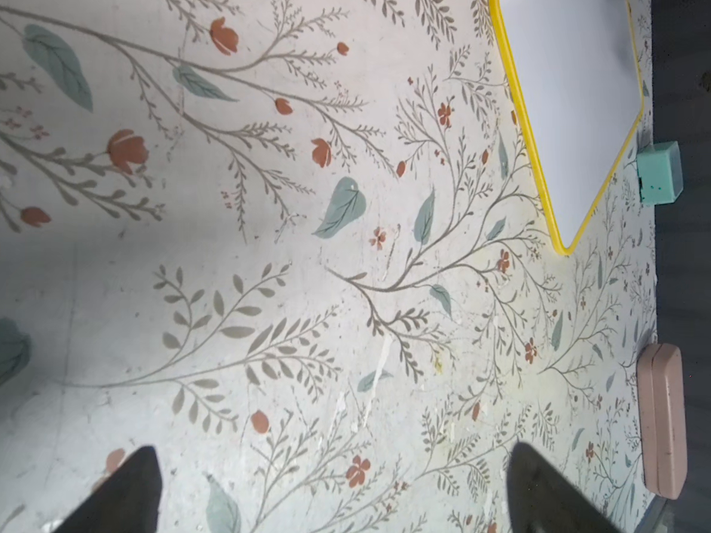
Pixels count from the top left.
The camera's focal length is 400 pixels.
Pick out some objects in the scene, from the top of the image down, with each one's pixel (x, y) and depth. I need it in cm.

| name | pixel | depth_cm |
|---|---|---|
| teal cube | [659, 167] | 46.8 |
| pink box | [659, 374] | 45.9 |

